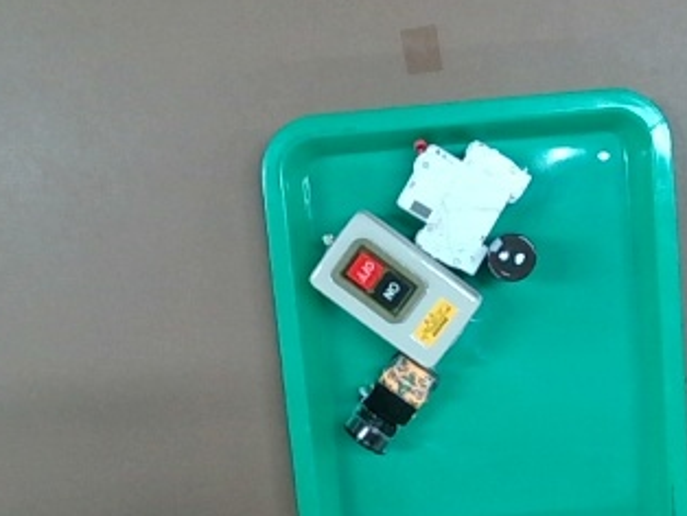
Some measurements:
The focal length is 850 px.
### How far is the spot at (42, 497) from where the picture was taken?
61.9 cm.

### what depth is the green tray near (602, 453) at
56.7 cm.

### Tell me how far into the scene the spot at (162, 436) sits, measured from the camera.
60.6 cm.

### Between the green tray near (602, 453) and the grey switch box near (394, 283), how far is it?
19.4 cm.

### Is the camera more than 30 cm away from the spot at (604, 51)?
Yes.

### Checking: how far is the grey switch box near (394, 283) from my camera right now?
53.0 cm.

